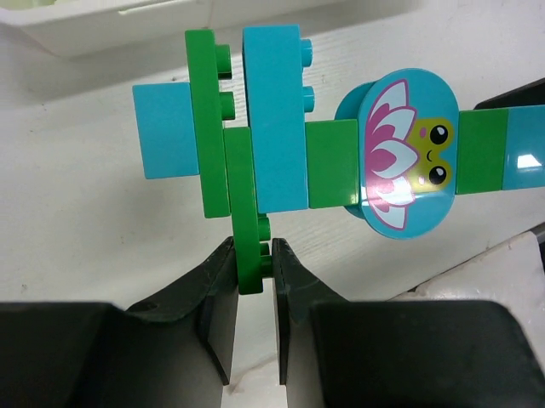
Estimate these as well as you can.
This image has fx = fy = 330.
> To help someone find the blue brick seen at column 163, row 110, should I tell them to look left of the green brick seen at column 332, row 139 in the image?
Yes
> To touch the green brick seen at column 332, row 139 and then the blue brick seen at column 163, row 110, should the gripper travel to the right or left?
Left
